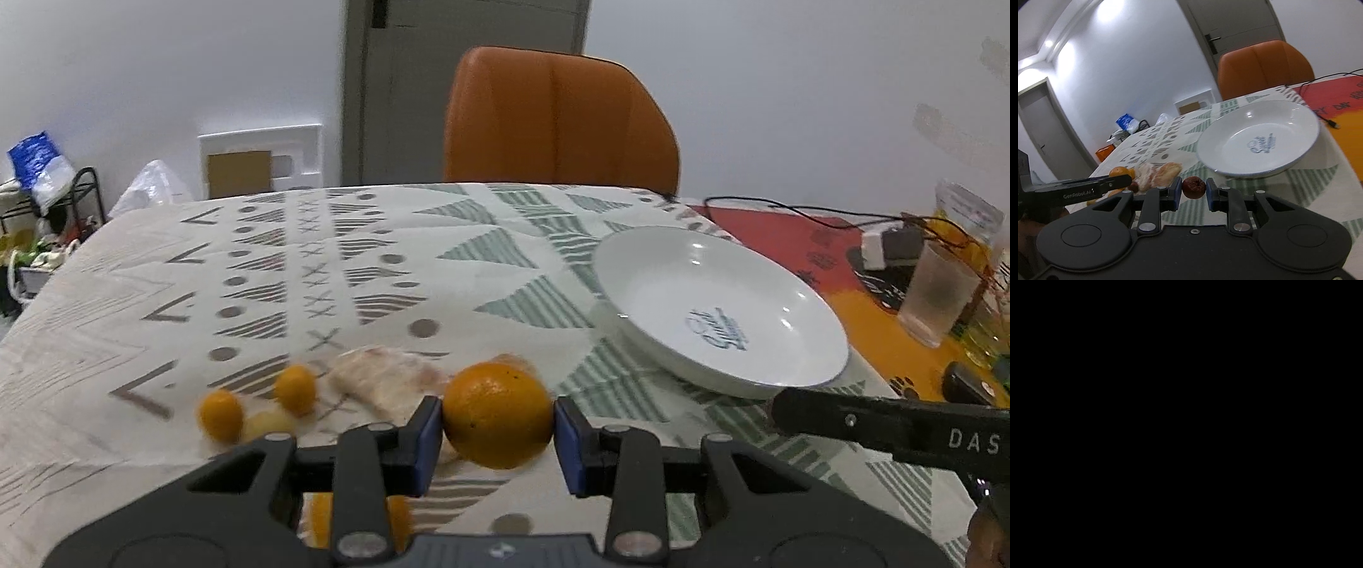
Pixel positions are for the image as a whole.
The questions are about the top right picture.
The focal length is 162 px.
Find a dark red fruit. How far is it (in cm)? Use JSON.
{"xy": [1194, 187], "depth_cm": 12.4}
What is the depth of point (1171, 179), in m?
0.283
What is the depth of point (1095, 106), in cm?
208.6
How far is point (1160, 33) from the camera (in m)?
1.435
